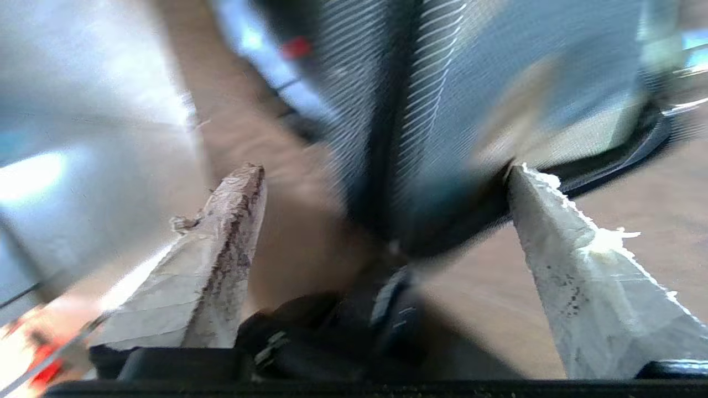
Input: Work out how far the spot at <146, 234> is from the camera's viewpoint. I need it in m. Format: JSON
Output: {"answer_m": 0.96}
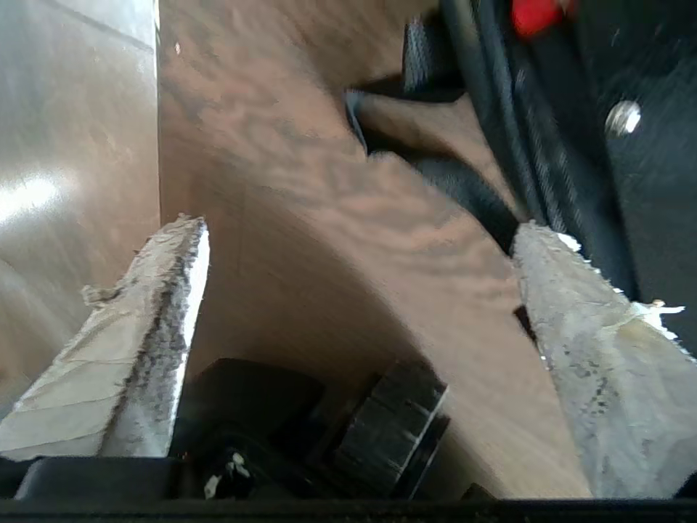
Input: Work out how far the spot at <359, 82> is from the camera's viewpoint. I need it in m. Format: JSON
Output: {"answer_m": 0.36}
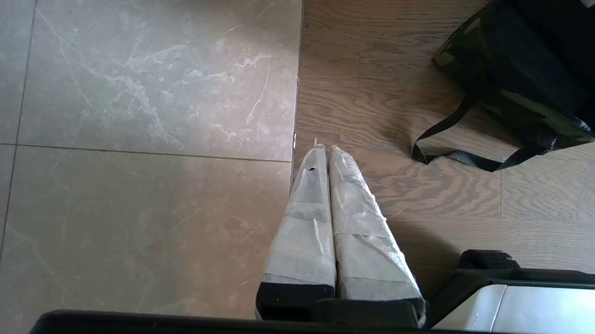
Input: Work out how far the spot at <159, 40> is from the camera's viewpoint. I need it in m. Format: JSON
Output: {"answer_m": 0.66}
